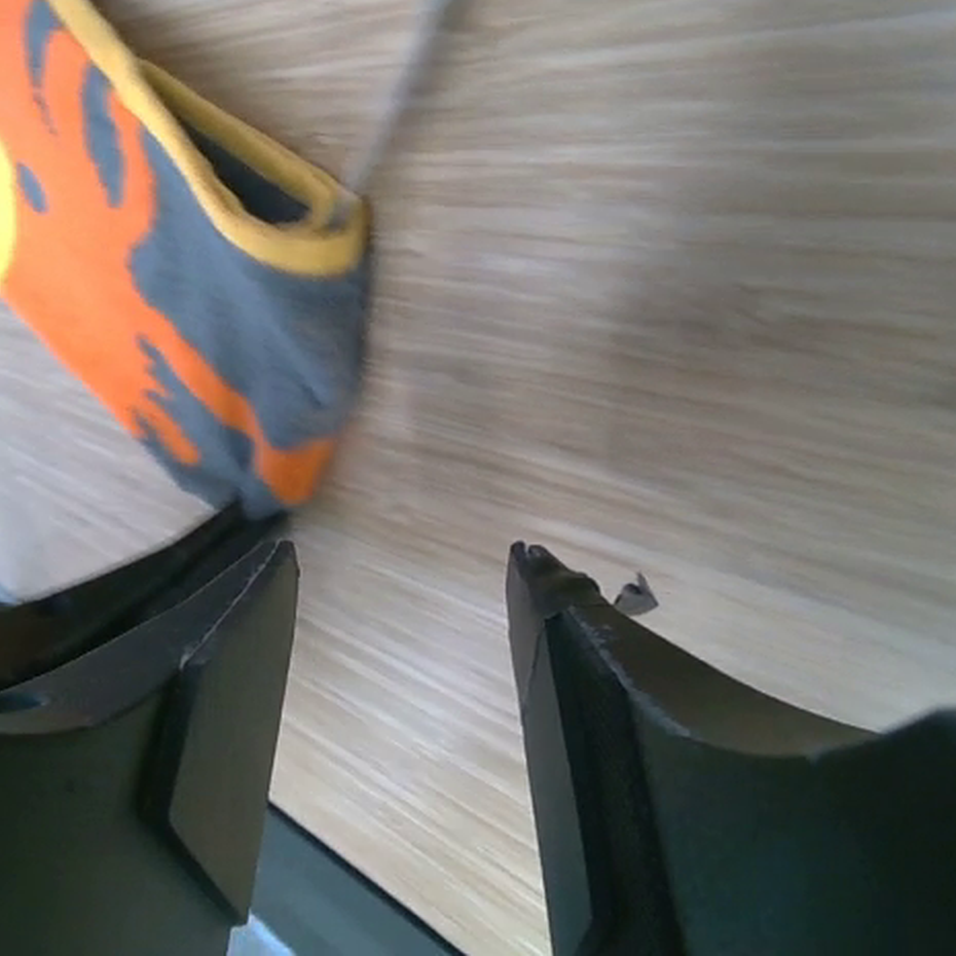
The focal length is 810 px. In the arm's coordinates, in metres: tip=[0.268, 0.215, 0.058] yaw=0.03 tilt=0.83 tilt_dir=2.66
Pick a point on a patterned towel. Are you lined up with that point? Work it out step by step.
Patterned towel: pixel (161, 241)
Going straight down, the gripper lands at: (547, 470)
Error right in the picture: about -0.120 m
Error up in the picture: about 0.033 m
Picture right, in the arm's axes = (cos(yaw), sin(yaw)) = (cos(0.03), sin(0.03)) = (1.000, 0.030)
Picture up, in the arm's axes = (-sin(yaw), cos(yaw)) = (-0.030, 1.000)
Move = error right * picture right + error up * picture up = -0.120 * (1.000, 0.030) + 0.033 * (-0.030, 1.000) = (-0.121, 0.029) m
Goal = tip + move = (0.268, 0.215) + (-0.121, 0.029) = (0.147, 0.244) m
Distance to move = sqrt((-0.121)^2 + 0.029^2) = 0.124 m
Lined up (within 0.02 m)? 0.124 >= 0.02, so no
